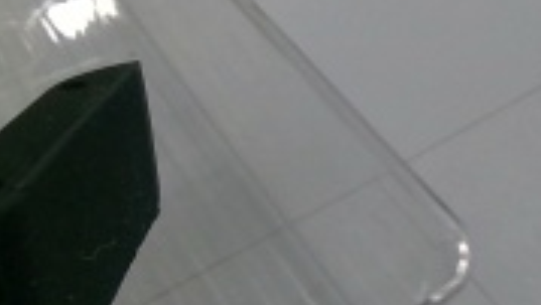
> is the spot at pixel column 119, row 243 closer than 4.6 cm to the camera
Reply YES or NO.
NO
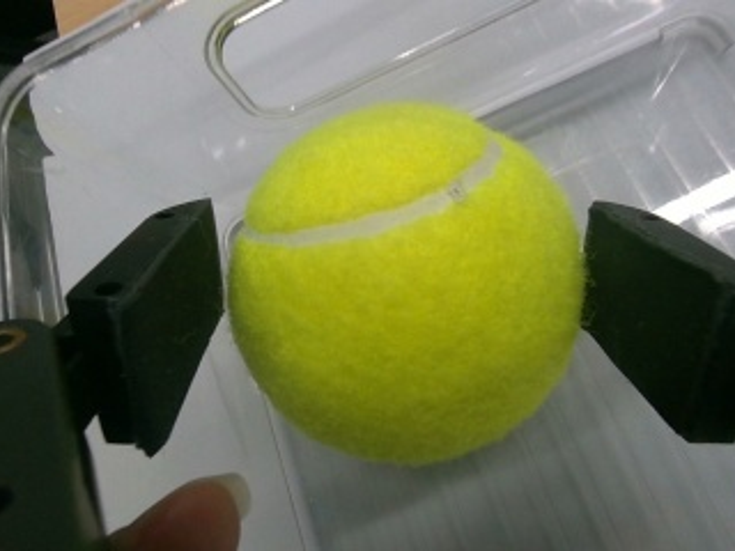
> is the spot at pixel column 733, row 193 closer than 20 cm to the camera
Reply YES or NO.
YES
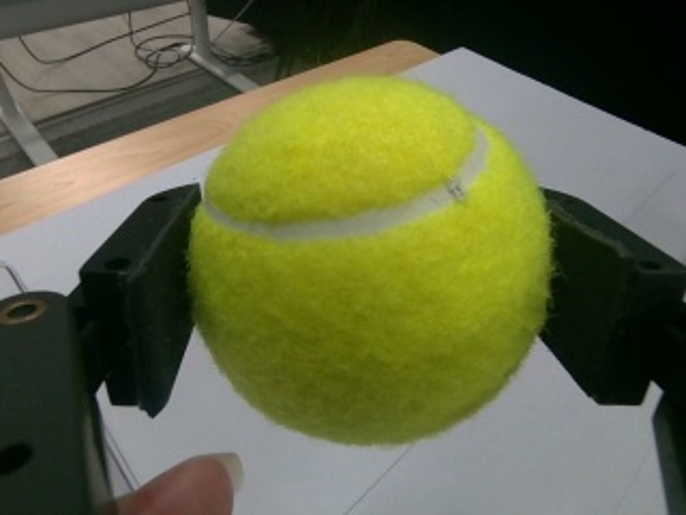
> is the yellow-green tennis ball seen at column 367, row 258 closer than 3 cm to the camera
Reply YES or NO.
NO
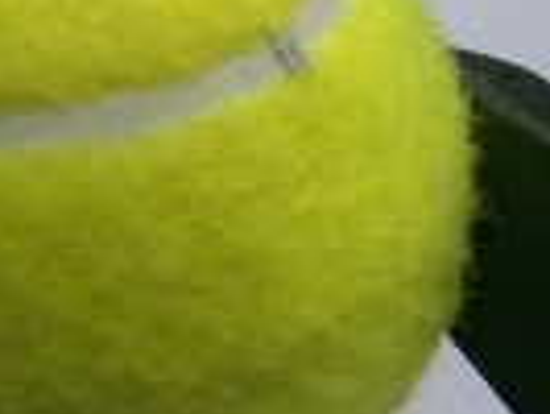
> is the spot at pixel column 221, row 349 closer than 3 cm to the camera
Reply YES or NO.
NO
